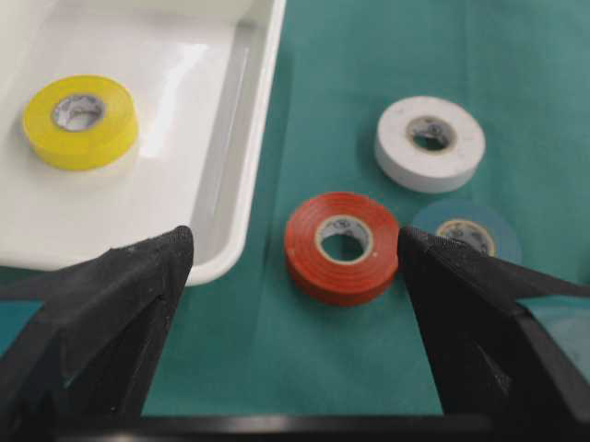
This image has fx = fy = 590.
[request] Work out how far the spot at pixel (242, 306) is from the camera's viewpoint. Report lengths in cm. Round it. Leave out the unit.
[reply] 36
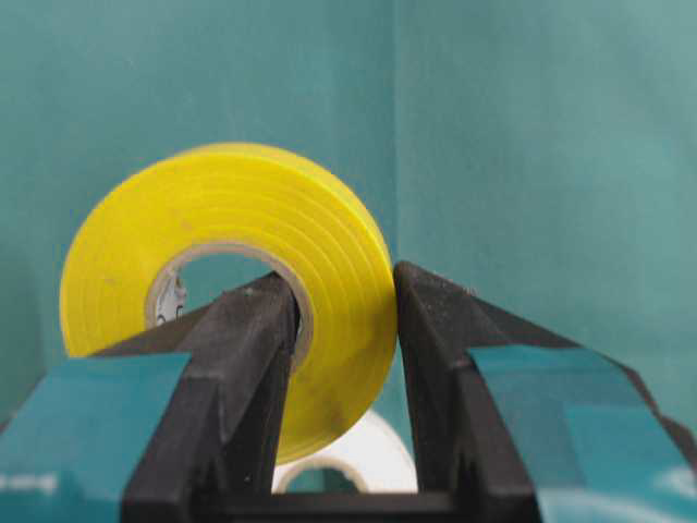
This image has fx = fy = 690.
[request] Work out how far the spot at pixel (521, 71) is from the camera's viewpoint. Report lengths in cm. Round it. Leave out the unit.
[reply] 28
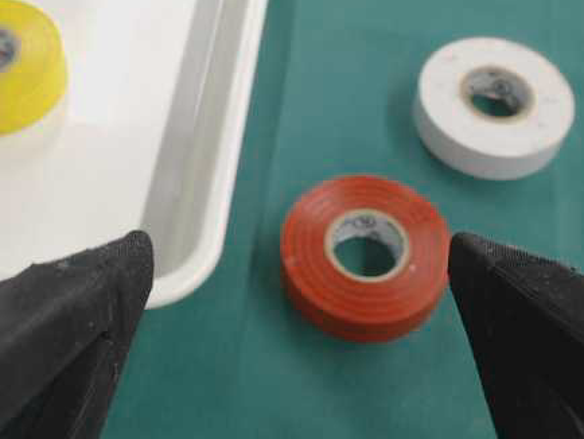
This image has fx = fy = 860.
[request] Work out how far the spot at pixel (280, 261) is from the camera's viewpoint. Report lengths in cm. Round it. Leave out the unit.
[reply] 38
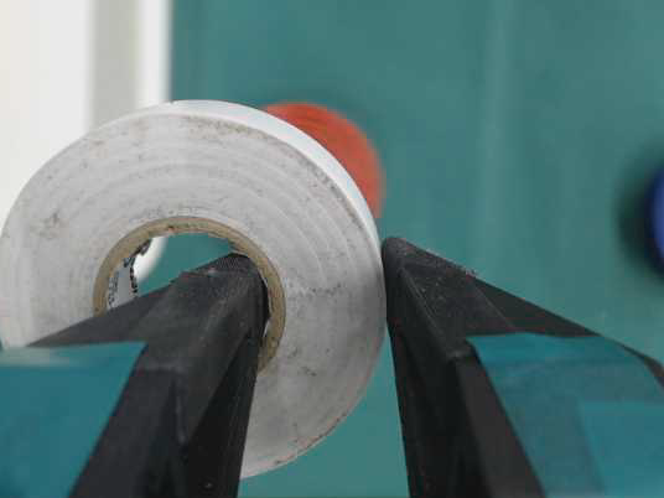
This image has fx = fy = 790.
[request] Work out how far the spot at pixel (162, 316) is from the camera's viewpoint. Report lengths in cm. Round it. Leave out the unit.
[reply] 11
